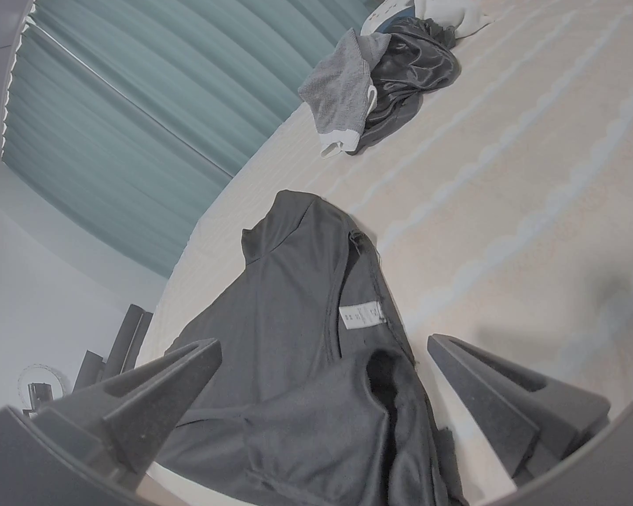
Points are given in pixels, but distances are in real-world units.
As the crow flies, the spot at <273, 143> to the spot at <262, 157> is 8.5 cm.
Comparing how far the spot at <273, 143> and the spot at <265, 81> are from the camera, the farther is the spot at <265, 81>.
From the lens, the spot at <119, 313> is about 190.7 cm away.
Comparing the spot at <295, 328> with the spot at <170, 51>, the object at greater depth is the spot at <170, 51>.
